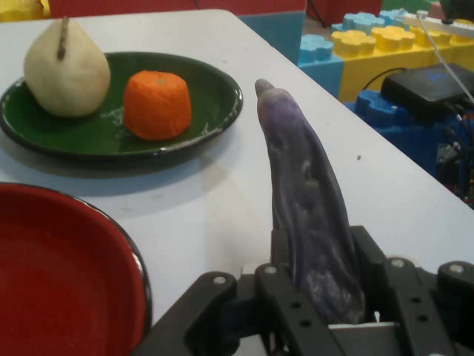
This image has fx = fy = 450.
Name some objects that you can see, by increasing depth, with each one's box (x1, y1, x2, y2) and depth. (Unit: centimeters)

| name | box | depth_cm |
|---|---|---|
| red bowl | [0, 183, 151, 356] | 27.0 |
| orange vegetable | [124, 71, 192, 140] | 39.6 |
| white pear | [24, 20, 110, 117] | 40.1 |
| green plate | [0, 53, 243, 159] | 45.4 |
| black electronic box | [381, 64, 474, 116] | 95.3 |
| blue toy block | [346, 90, 468, 178] | 100.2 |
| blue toy block | [239, 11, 305, 64] | 113.7 |
| blue toy block | [298, 35, 344, 98] | 125.9 |
| yellow toy block | [332, 26, 433, 102] | 136.4 |
| blue toy block | [343, 13, 385, 35] | 144.5 |
| white power strip | [397, 11, 474, 37] | 145.4 |
| blue toy block | [379, 9, 409, 30] | 152.1 |

